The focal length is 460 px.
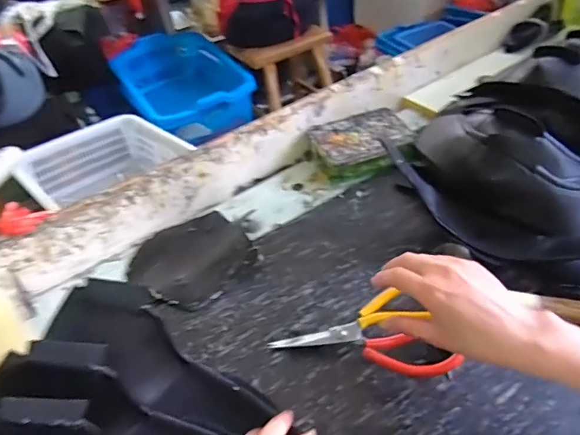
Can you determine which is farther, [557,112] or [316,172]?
[316,172]

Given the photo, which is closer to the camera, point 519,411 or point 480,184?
point 519,411

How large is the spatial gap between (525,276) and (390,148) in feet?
0.708

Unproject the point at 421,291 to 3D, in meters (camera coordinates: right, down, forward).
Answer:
(0.106, 0.060, 0.369)

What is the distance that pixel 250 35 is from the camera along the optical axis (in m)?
1.939

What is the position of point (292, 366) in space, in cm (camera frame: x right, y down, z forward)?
(0.3, 15.4, 47.9)

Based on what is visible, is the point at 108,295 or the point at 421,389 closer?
the point at 108,295

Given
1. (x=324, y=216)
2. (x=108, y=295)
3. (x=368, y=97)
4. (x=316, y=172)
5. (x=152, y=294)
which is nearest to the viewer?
(x=108, y=295)

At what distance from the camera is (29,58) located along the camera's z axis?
1595 millimetres

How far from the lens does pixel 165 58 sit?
6.806ft

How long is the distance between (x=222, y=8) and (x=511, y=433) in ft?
5.861

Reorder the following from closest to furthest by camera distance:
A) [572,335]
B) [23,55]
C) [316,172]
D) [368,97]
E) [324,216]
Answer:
[572,335] < [324,216] < [316,172] < [368,97] < [23,55]

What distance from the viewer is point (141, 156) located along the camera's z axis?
54.69 inches

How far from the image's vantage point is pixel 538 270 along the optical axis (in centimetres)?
52.1

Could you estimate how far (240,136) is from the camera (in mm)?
698

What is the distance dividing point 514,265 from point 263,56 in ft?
5.165

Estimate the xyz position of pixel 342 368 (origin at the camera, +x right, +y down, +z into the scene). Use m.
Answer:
(0.054, 0.154, 0.470)

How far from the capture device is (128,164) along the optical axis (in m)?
1.414

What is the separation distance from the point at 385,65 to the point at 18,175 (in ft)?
2.807

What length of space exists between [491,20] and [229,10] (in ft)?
3.757

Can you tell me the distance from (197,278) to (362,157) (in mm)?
306

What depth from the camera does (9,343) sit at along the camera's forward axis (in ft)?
1.640

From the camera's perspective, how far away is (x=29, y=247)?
590mm
